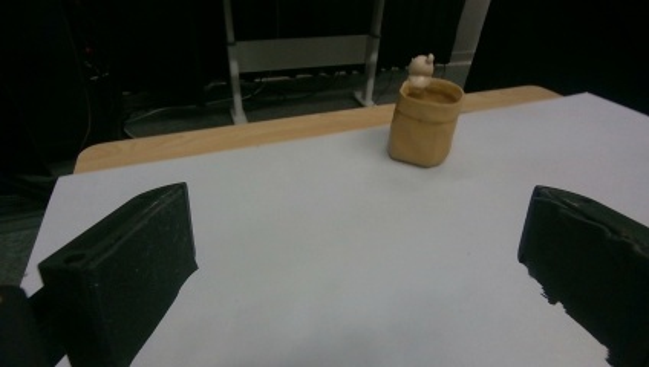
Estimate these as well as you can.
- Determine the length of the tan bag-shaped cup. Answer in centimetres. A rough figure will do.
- 10 centimeters.
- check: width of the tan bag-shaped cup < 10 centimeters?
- Yes.
